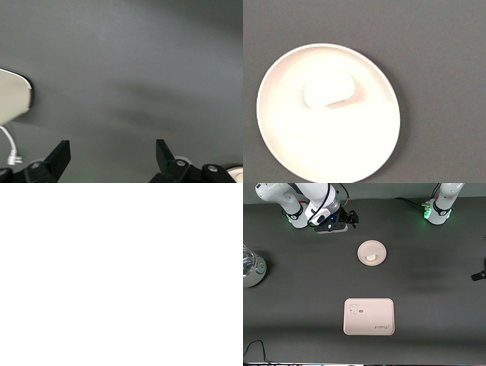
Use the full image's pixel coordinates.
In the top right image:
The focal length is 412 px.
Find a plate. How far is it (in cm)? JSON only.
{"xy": [335, 141], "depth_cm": 56.8}
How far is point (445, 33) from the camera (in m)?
0.511
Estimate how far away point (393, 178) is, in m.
0.580
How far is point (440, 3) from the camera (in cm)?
50.1
